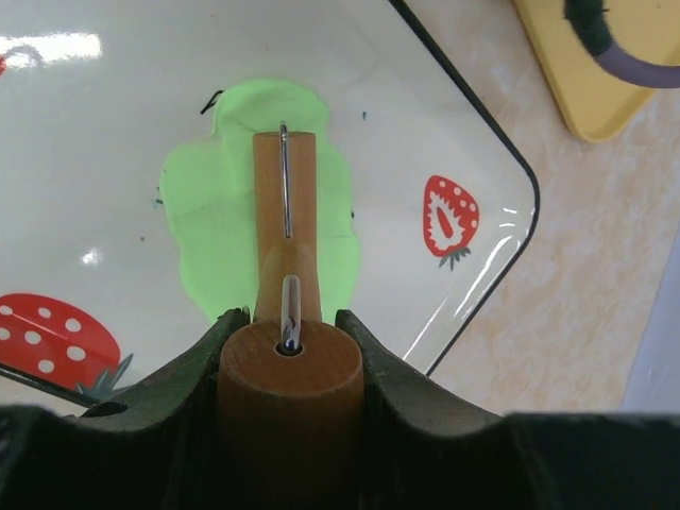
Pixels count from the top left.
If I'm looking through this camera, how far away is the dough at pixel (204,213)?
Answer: about 23.8 cm
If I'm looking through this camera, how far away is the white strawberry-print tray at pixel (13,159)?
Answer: about 19.3 cm
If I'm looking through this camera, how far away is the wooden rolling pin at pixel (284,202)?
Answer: about 20.6 cm
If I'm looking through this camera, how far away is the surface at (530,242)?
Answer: about 36.8 cm
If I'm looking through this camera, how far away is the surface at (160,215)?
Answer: about 22.9 cm
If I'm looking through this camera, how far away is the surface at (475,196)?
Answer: about 32.5 cm
